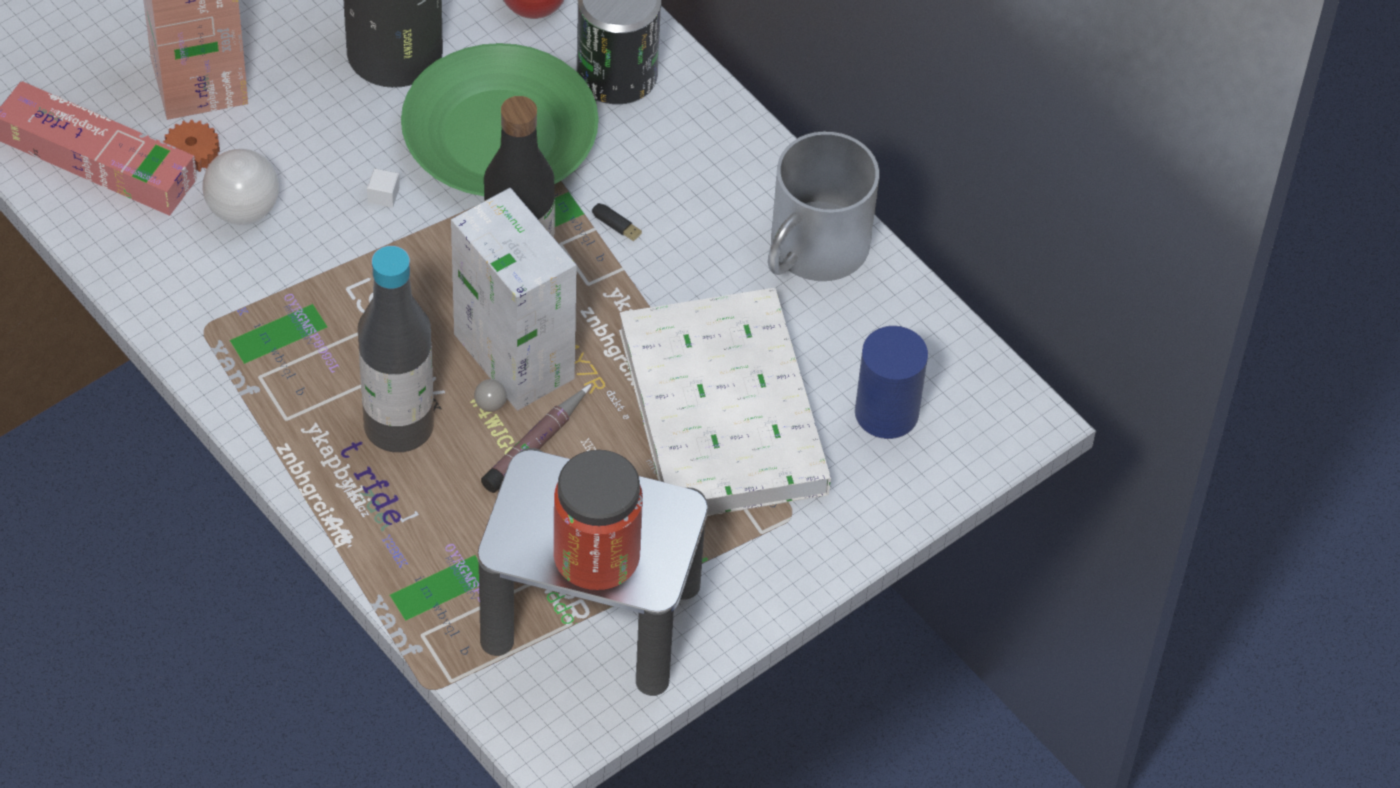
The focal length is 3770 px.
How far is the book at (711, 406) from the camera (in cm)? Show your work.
Real size: about 14.1 cm
Opposite edges: (644, 424), (802, 383)
Apparent size = sqrt((802 - 644)^2 + (424 - 383)^2) = 163 px
Depth = focal length * real size / apparent size = 3770 * 14.1 / 163 = 326.1 cm
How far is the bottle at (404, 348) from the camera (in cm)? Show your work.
Real size: about 5.9 cm
Opposite edges: (359, 351), (431, 347)
Apparent size = sqrt((431 - 359)^2 + (351 - 347)^2) = 72 px
Depth = focal length * real size / apparent size = 3770 * 5.9 / 72 = 308.9 cm
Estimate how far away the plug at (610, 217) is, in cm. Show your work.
Real size: about 4.8 cm
Opposite edges: (594, 207), (638, 236)
Apparent size = sqrt((638 - 594)^2 + (236 - 207)^2) = 53 px
Depth = focal length * real size / apparent size = 3770 * 4.8 / 53 = 341.4 cm
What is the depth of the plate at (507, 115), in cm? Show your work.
Real size: about 17.5 cm
Opposite edges: (402, 133), (594, 101)
Apparent size = sqrt((594 - 402)^2 + (133 - 101)^2) = 195 px
Depth = focal length * real size / apparent size = 3770 * 17.5 / 195 = 338.3 cm
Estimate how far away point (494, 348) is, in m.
3.184
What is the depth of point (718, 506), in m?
3.155
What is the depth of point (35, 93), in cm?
334.5
